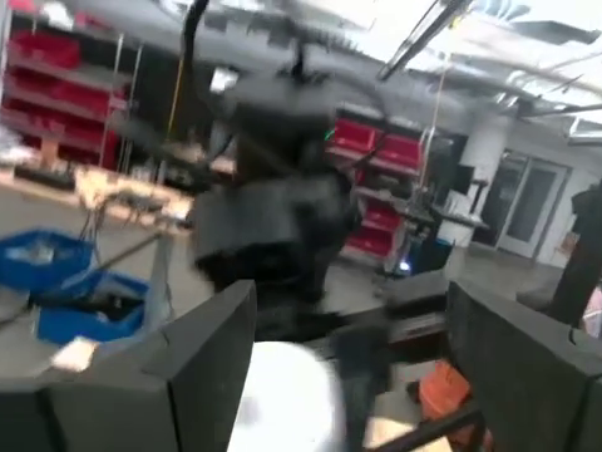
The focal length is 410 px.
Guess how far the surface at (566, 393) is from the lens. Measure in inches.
2.4 in
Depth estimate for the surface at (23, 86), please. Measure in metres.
4.243 m
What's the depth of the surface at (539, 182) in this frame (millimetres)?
4737 mm
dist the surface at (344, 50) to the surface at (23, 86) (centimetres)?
339.5 cm
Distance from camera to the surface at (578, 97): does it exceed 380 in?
no
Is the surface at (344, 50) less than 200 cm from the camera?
no
